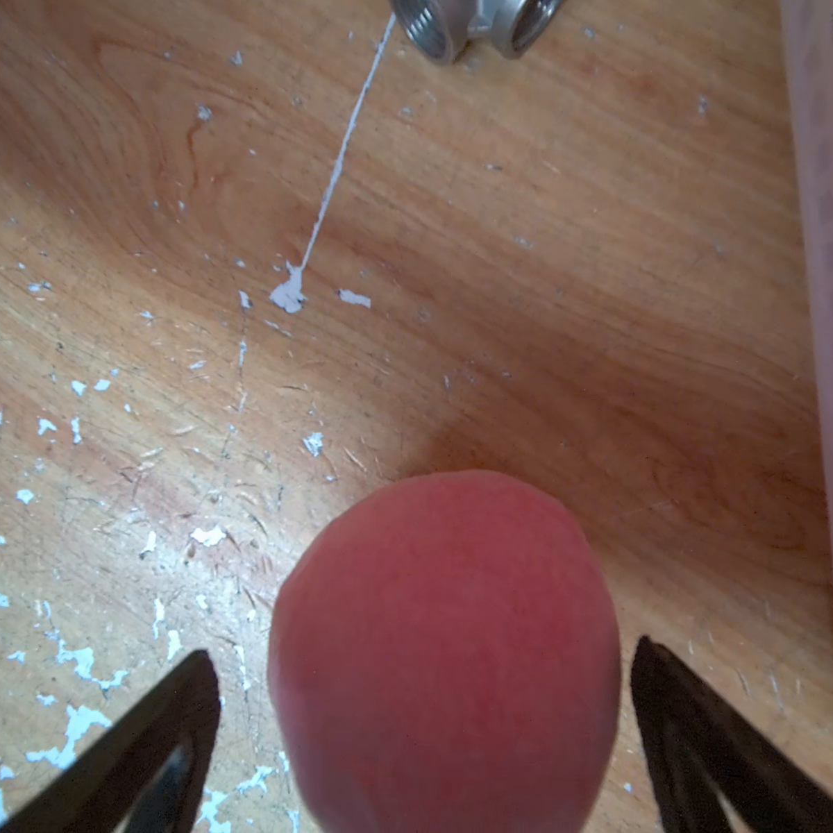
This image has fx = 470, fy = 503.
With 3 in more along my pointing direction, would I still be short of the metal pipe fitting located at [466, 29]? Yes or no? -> yes
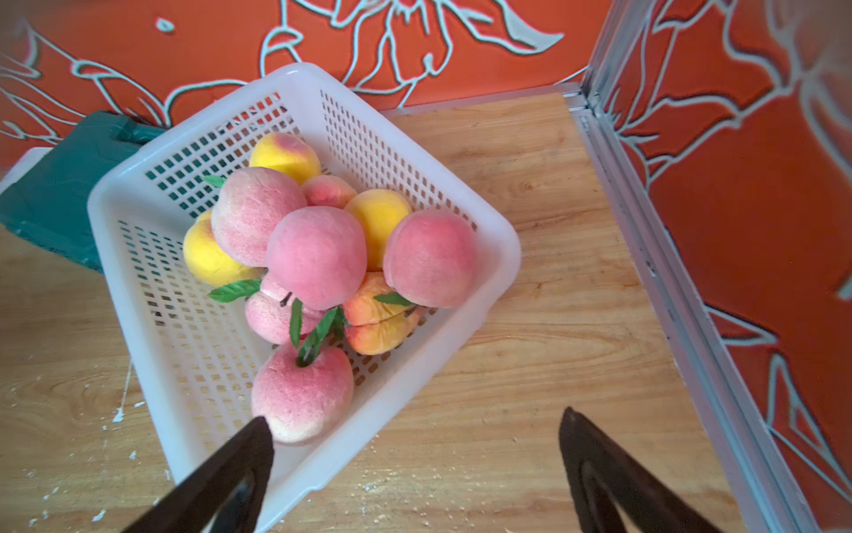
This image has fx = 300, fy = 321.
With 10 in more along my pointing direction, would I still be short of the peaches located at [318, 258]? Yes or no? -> no
